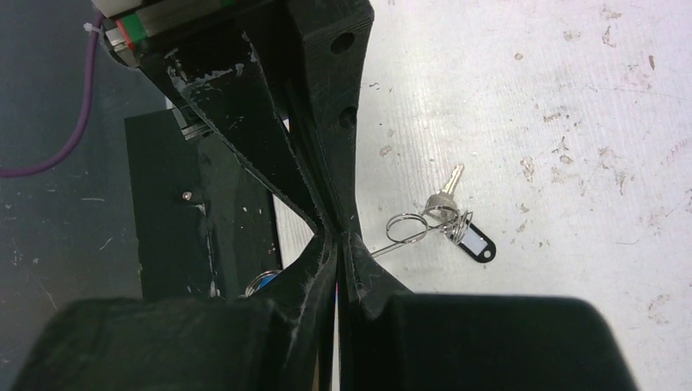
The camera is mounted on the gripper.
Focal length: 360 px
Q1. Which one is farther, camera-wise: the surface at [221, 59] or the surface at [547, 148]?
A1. surface at [547, 148]

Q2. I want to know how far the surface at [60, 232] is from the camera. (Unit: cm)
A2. 34.6

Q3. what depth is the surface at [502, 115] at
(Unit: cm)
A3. 31.0

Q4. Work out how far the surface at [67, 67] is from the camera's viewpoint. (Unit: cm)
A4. 36.0

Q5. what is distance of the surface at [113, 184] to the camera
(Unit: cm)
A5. 34.4

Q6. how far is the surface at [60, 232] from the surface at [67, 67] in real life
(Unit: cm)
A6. 17.0

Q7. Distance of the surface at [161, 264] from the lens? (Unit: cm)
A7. 33.1

